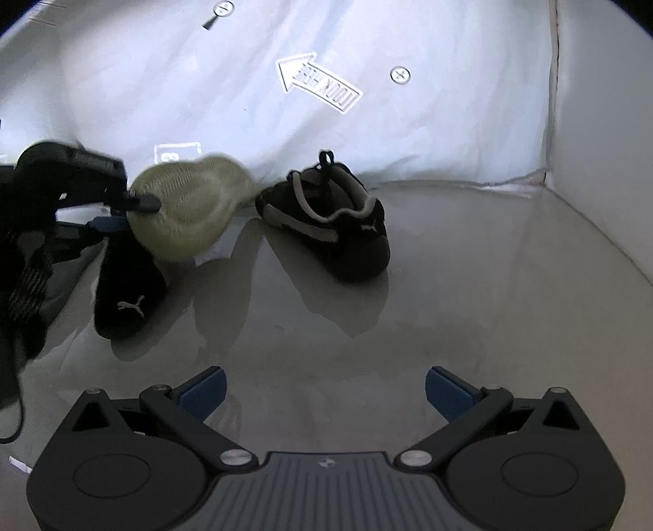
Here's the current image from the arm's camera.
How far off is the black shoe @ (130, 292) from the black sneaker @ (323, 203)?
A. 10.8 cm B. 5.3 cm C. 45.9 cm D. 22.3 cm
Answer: D
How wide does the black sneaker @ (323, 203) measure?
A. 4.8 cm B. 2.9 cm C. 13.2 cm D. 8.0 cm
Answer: D
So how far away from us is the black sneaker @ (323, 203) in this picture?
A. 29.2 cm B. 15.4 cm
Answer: A
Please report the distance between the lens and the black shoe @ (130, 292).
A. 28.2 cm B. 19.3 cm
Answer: A
